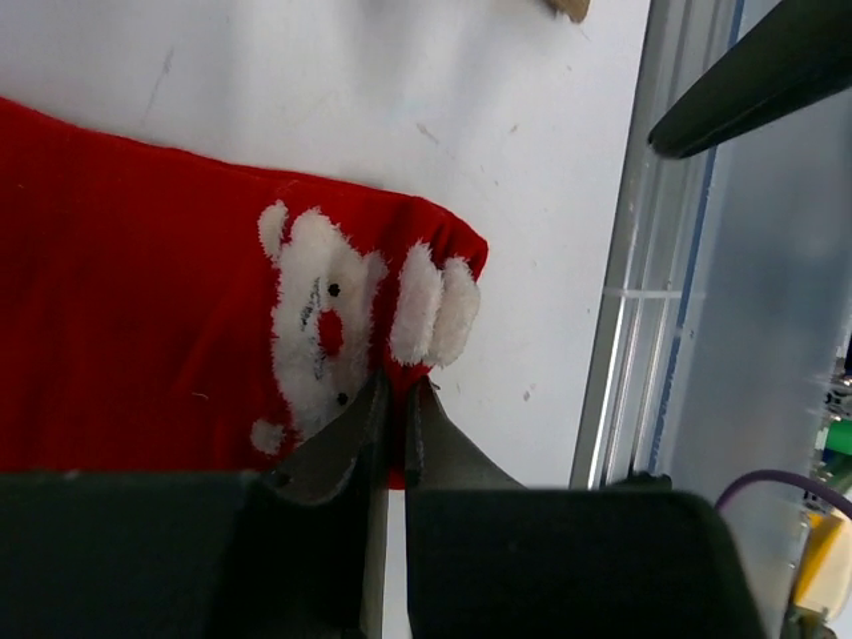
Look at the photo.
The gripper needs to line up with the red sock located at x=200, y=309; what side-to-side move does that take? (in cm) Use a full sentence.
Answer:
The lateral shift required before the jaws line up with the red sock located at x=200, y=309 is 4.3 cm left.
